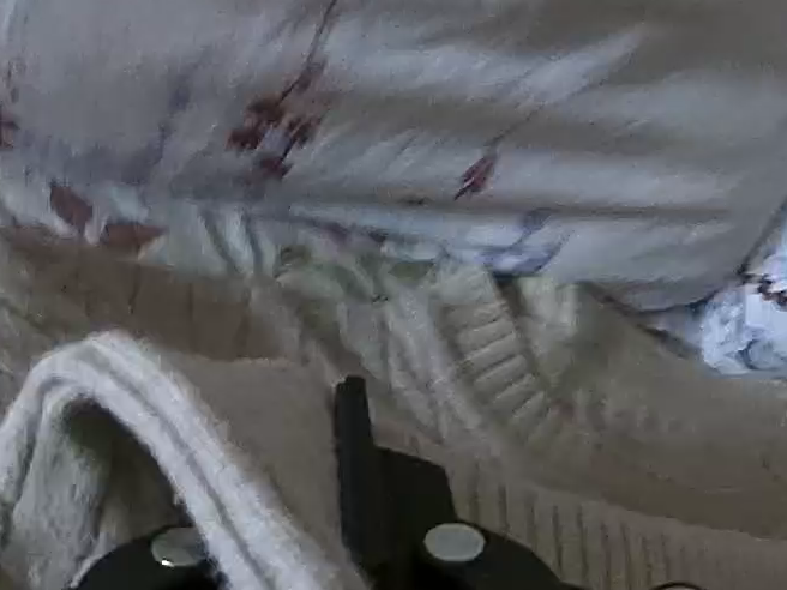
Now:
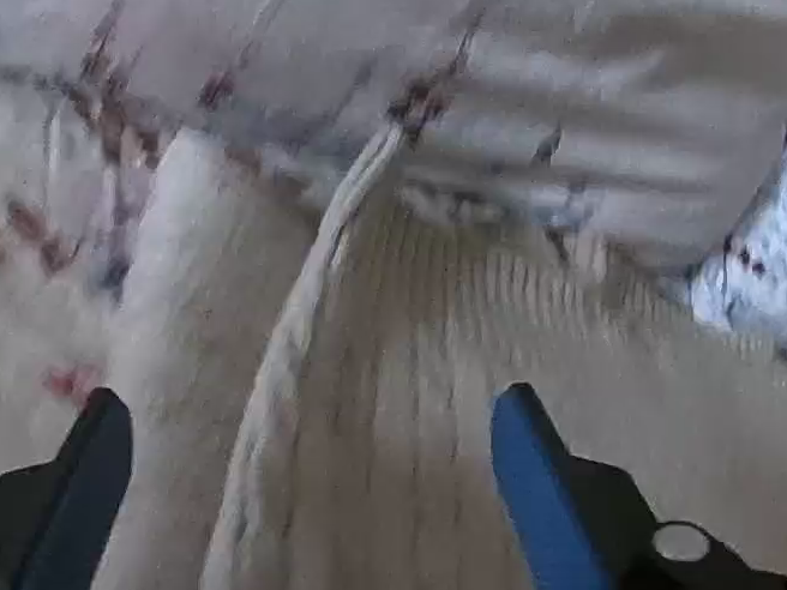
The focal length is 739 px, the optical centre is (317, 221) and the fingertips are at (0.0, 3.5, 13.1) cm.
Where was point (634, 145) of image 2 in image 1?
[608, 163]
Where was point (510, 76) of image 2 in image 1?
[400, 80]
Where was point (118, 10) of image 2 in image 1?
out of view
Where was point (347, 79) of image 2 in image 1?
[157, 101]
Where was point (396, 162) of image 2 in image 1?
[269, 200]
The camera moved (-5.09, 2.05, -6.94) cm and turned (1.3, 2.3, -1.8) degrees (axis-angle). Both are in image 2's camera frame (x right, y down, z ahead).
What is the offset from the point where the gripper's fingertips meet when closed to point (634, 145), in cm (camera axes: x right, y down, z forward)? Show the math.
Same point in image 1: (608, 163)
Lens distortion: too large to triangulate
Depth ≈ 27.4 cm
Right of the camera ≈ 12.6 cm
Down from the camera ≈ -3.0 cm
Offset = (right, down, depth) − fingertips = (12.6, -3.0, 27.4) − (0.0, 3.5, 13.1) = (12.6, -6.5, 14.3) cm
Between the fingers? no
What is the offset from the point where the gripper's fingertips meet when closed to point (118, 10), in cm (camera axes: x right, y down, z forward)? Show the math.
Same point in image 1: out of view, so can't triangulate
Depth ≈ 20.1 cm
Right of the camera ≈ -5.7 cm
Down from the camera ≈ -6.1 cm
Offset = (right, down, depth) − fingertips = (-5.7, -6.1, 20.1) − (0.0, 3.5, 13.1) = (-5.7, -9.6, 7.0) cm
Between the fingers? no
